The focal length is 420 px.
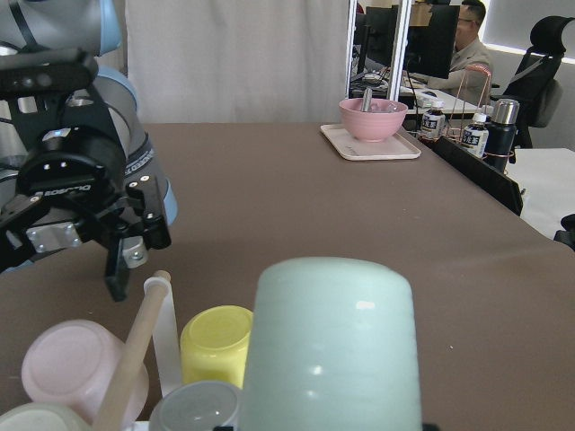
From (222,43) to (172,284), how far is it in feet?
4.81

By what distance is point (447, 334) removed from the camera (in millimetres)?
515

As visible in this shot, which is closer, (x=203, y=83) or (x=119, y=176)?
(x=119, y=176)

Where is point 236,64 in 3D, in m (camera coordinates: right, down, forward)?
(-0.229, -0.663, 1.835)

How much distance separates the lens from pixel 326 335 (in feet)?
0.38

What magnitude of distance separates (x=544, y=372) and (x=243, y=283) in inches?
15.17

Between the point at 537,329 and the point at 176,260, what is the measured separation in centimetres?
51.0

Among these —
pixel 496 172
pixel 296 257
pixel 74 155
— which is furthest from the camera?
pixel 496 172

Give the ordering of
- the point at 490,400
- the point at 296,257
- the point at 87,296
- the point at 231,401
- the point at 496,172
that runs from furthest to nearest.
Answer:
the point at 496,172 → the point at 296,257 → the point at 87,296 → the point at 490,400 → the point at 231,401

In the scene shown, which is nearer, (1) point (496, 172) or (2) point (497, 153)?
(1) point (496, 172)

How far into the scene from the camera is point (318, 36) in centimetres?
183.6

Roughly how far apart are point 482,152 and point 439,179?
22.3 centimetres

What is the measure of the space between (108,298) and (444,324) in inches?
17.49

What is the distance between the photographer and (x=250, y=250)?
67.6cm

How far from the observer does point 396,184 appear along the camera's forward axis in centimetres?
93.4

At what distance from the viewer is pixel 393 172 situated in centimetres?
100.1

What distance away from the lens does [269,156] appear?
1.08 m

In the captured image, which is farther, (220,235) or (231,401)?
(220,235)

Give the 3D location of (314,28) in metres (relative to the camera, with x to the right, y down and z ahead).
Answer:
(0.115, -0.816, 1.822)

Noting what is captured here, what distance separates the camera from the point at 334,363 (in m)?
0.11

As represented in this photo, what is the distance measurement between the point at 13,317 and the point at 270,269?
52.4 centimetres

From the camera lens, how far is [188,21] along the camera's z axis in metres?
1.74

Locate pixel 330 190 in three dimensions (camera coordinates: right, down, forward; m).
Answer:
(0.090, -0.050, 0.896)
